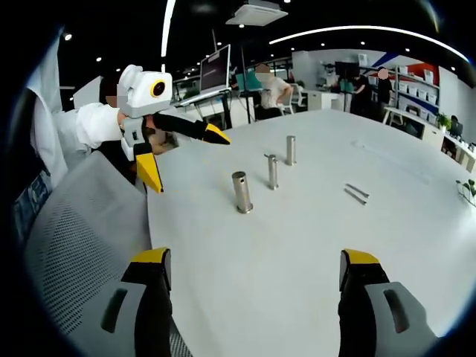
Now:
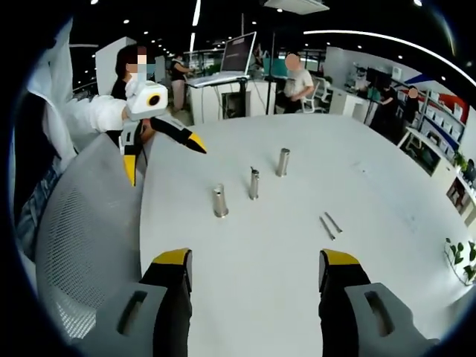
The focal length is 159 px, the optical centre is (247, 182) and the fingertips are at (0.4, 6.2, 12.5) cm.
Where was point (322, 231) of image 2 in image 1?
[351, 199]
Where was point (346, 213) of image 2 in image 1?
[365, 181]
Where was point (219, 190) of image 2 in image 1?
[242, 177]
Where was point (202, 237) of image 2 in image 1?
[231, 236]
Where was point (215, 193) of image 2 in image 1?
[237, 183]
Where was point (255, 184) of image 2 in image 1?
[274, 171]
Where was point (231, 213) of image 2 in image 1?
[256, 207]
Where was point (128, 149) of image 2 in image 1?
[138, 148]
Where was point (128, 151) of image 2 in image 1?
[139, 150]
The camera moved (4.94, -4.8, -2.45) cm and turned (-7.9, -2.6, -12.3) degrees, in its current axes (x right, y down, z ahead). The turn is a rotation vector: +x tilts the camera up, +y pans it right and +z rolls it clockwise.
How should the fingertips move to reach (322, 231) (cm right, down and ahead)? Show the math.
Match in image 1: (351, 199)
Lens distortion: too large to triangulate
Estimated depth ≈ 24.7 cm
Right of the camera ≈ 13.3 cm
Down from the camera ≈ 8.6 cm
Offset = (right, down, depth) - fingertips = (13.3, 8.6, 24.7) - (0.4, 6.2, 12.5) = (12.9, 2.4, 12.2) cm
Would closing now pinch that exact spot? no
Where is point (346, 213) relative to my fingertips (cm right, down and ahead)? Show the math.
Match in image 1: (365, 181)
Lens distortion: too large to triangulate
Estimated depth ≈ 27.5 cm
Right of the camera ≈ 20.2 cm
Down from the camera ≈ 6.3 cm
Offset = (right, down, depth) - fingertips = (20.2, 6.3, 27.5) - (0.4, 6.2, 12.5) = (19.8, 0.1, 15.0) cm
Would closing now pinch that exact spot? no
